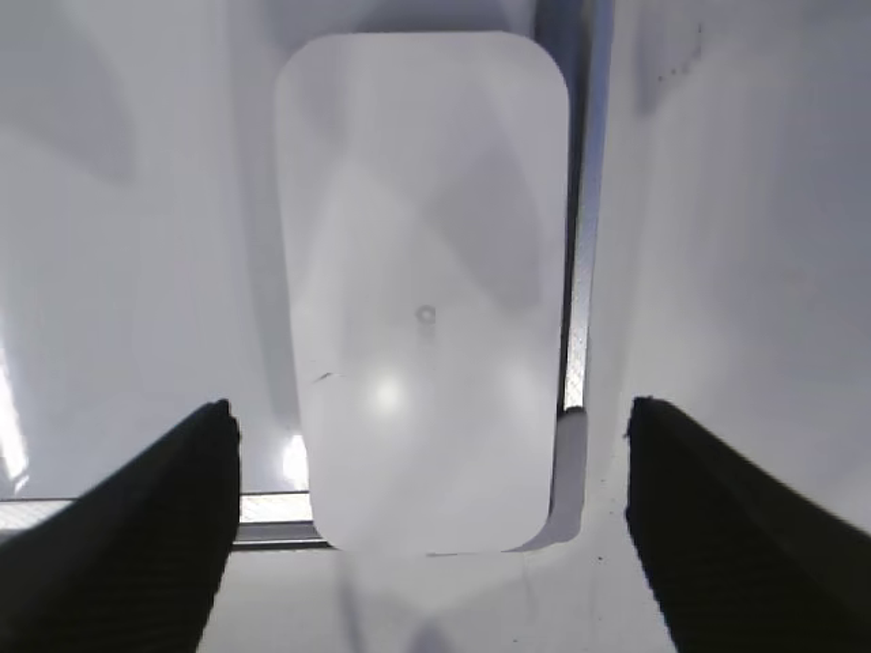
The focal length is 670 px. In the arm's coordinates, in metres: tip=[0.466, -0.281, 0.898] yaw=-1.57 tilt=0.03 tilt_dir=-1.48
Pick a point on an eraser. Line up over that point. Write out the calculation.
Eraser: pixel (425, 286)
Spot straight below the gripper: (423, 342)
Gap right in the image ≈ 0.001 m
Gap up in the image ≈ 0.013 m
Image right, in the arm's axes = (cos(yaw), sin(yaw)) = (cos(-1.57), sin(-1.57)) = (0.001, -1.000)
Image up, in the arm's axes = (-sin(yaw), cos(yaw)) = (1.000, 0.001)
Move = gap right · image right + gap up · image up = 0.001 · (0.001, -1.000) + 0.013 · (1.000, 0.001) = (0.013, -0.001) m
New position = tip + move = (0.466, -0.281) + (0.013, -0.001) = (0.479, -0.282) m
Distance to move = √(0.013² + (-0.001)²) = 0.013 m
Lined up already (within 0.02 m)? 0.013 < 0.02, so yes
